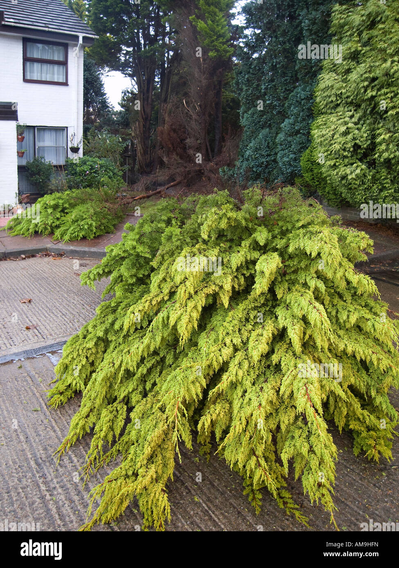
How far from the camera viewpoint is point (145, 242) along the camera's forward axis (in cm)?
475

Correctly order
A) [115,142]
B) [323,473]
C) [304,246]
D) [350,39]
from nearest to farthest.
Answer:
[323,473]
[304,246]
[350,39]
[115,142]

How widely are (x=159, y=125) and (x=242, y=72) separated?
6.01m

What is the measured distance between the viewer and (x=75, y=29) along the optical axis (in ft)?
50.1

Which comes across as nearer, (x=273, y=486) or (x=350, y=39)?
(x=273, y=486)

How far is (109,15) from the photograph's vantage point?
2045cm

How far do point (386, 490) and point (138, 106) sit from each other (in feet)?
64.6

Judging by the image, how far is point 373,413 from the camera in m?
3.74

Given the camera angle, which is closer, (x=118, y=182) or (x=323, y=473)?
(x=323, y=473)

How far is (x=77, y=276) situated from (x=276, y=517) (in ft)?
19.3

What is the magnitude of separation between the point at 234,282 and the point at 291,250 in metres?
0.55

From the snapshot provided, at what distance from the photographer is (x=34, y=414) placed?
158 inches

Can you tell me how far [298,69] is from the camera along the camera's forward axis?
12227 mm

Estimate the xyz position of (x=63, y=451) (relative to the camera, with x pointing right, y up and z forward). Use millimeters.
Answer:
(-1089, -1346, 3545)

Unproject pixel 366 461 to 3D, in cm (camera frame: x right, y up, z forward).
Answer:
(133, -142, 354)

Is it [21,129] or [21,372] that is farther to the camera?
[21,129]

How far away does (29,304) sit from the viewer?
646 cm

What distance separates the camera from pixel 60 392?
4.24 meters

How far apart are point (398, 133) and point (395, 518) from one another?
8.17m

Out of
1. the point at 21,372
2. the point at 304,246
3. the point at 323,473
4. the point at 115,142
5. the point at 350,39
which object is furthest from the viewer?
the point at 115,142

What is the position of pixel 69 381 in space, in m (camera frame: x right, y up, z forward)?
(-1.23, -0.93, 4.18)

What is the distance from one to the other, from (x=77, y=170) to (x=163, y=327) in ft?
36.7

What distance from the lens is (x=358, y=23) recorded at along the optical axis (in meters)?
9.79
